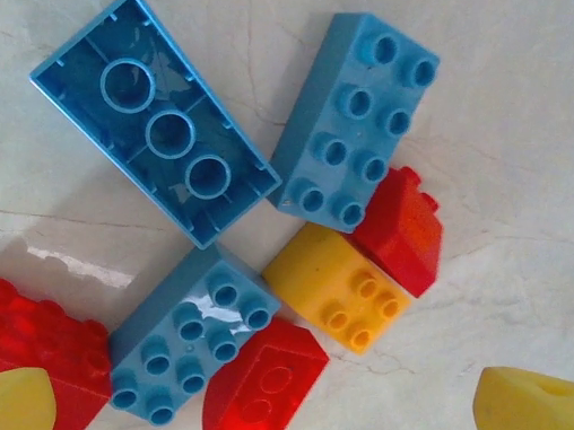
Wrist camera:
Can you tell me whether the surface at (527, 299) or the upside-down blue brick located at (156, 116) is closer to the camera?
The upside-down blue brick located at (156, 116), I think.

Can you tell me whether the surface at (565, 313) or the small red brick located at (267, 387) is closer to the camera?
The small red brick located at (267, 387), I think.

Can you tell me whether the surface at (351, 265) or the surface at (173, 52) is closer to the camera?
The surface at (173, 52), I think.

